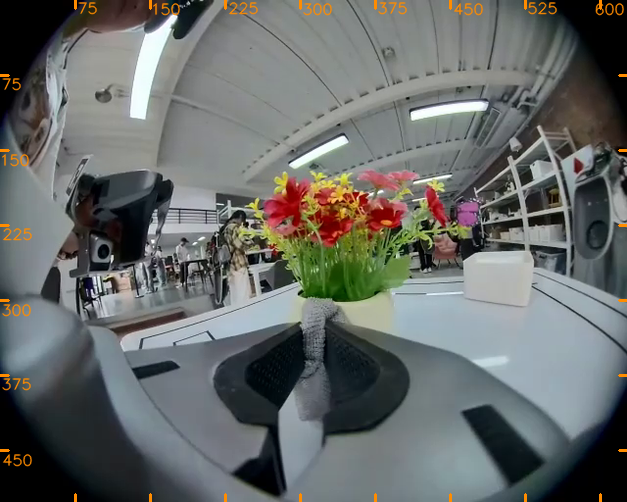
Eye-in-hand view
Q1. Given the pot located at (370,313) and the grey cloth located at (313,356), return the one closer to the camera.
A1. grey cloth

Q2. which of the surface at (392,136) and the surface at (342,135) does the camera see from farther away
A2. surface at (392,136)

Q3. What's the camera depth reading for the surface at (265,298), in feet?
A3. 1.4

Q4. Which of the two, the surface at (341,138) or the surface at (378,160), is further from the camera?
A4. surface at (378,160)

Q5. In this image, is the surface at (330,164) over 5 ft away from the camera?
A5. yes

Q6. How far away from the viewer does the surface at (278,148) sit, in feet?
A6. 8.0

